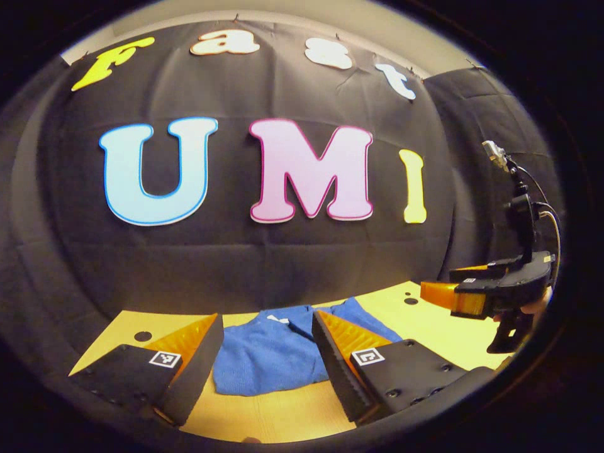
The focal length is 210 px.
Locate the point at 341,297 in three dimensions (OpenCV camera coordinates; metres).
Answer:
(0.146, 0.276, 0.657)

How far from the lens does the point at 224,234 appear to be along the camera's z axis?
1.610ft

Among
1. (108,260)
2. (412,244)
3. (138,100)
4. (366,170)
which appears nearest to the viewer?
(138,100)

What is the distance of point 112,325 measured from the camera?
31.6cm

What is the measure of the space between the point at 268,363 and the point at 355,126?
758mm

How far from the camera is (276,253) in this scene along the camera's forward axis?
1.813ft

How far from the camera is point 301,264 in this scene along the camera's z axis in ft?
1.920

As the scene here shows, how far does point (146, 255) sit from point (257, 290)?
0.341 metres

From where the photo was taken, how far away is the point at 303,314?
529mm

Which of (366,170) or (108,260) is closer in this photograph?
(108,260)

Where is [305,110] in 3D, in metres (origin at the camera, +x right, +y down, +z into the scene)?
(0.027, -0.388, 0.507)

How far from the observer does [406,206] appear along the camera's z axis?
0.703 meters

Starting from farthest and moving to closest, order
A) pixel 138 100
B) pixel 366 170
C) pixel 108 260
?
pixel 366 170
pixel 108 260
pixel 138 100

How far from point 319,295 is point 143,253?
0.554m

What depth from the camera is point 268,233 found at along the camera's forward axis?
53.4 cm

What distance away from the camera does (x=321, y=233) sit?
0.587 m

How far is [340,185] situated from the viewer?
0.582 meters

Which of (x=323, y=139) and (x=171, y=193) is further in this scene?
(x=323, y=139)

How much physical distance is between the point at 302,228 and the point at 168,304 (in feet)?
1.583

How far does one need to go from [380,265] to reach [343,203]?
30.6 cm

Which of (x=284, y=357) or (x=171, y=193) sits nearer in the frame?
(x=284, y=357)

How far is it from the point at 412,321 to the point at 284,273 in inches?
16.73

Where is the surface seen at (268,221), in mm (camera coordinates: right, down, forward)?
(-88, -16, 526)
